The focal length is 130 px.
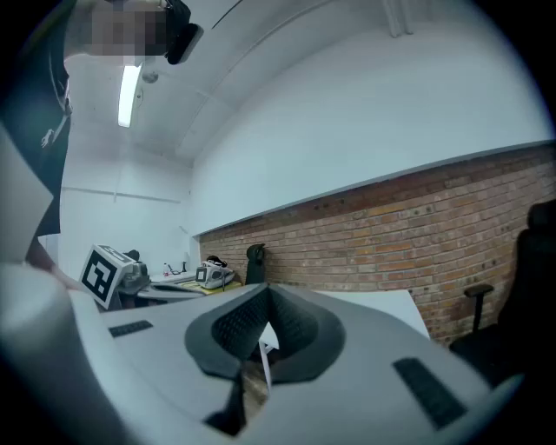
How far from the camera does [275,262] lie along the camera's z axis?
1.110m

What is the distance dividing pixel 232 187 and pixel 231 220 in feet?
1.163

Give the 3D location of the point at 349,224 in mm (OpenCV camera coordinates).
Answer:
(461, 21, 787)

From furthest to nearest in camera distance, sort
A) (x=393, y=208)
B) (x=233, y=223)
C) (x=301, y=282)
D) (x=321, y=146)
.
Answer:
(x=233, y=223)
(x=301, y=282)
(x=321, y=146)
(x=393, y=208)

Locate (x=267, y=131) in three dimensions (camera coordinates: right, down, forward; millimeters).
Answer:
(-101, -838, 1092)

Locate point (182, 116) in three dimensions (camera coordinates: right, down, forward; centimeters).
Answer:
(-133.1, -147.7, 130.9)

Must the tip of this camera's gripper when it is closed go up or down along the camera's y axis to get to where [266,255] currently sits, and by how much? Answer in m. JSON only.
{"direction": "down", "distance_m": 0.255}

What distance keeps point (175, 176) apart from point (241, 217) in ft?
6.263

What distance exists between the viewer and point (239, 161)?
130.7cm

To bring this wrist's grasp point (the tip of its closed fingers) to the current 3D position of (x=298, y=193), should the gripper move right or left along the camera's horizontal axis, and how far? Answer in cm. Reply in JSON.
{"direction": "right", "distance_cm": 14.5}

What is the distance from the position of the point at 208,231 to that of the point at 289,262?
1306mm

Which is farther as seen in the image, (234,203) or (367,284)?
(234,203)

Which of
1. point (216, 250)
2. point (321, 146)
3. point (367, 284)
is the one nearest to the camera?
point (367, 284)

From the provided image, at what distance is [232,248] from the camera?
1.500 meters

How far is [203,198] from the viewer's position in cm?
179.1

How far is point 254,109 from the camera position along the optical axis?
48.94 inches

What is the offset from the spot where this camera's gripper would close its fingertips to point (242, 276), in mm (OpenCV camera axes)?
(-376, 552, 1247)

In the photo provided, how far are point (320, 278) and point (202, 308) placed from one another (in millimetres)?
945

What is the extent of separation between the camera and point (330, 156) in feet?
2.458

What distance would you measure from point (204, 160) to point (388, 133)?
238.0 cm

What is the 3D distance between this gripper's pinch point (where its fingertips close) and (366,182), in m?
0.805

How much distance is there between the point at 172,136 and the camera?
62.38 inches

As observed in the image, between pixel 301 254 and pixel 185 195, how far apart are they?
2.336 meters

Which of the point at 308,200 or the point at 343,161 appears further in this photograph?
the point at 308,200

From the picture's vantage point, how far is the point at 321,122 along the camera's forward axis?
2.570ft

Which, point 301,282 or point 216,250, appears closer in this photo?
point 301,282

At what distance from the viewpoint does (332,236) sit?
2.787 ft
